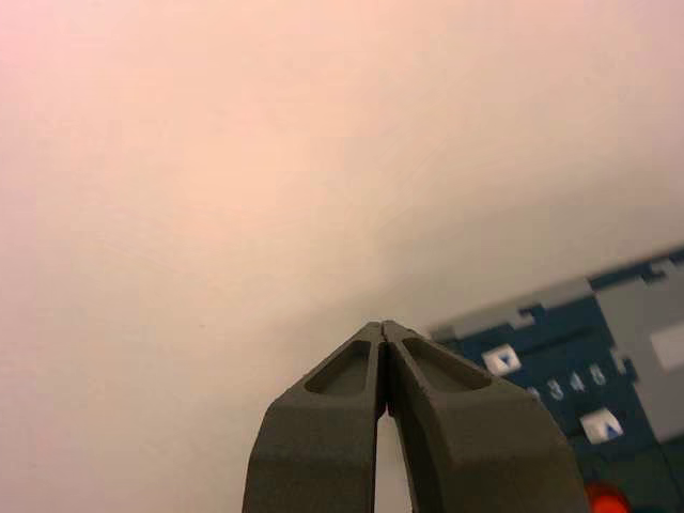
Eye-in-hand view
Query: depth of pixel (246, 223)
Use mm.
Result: Somewhere near 405 mm.
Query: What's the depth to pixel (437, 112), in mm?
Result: Approximately 429 mm.
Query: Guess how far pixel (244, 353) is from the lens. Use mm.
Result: I'd say 380 mm.
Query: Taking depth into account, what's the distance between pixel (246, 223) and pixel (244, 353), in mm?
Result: ~110 mm
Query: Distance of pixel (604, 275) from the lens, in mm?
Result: That's 309 mm.
